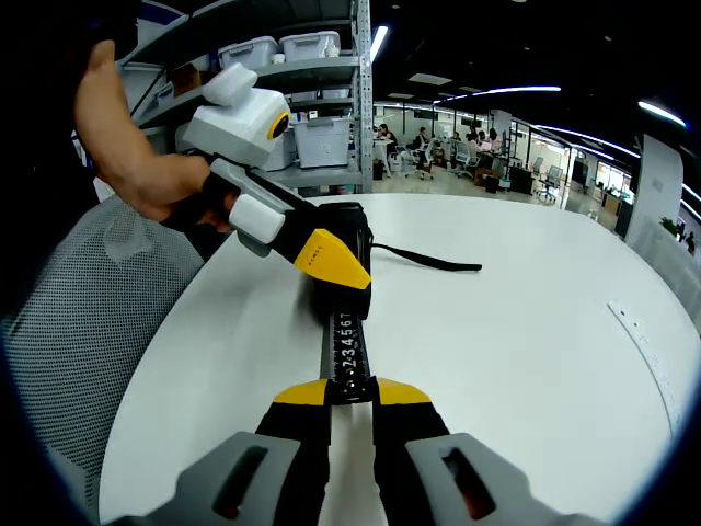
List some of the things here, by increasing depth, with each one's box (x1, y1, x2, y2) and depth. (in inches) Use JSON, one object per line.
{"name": "gray metal shelf", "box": [253, 159, 364, 188], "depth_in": 38.1}
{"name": "clear plastic storage box", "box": [294, 117, 349, 169], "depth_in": 39.7}
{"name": "clear plastic storage box", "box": [260, 128, 297, 171], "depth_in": 42.9}
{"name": "gray metal shelf", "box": [289, 98, 353, 111], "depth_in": 68.0}
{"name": "brown cardboard box", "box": [474, 168, 498, 186], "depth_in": 149.5}
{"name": "office chair", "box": [449, 141, 480, 179], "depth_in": 165.8}

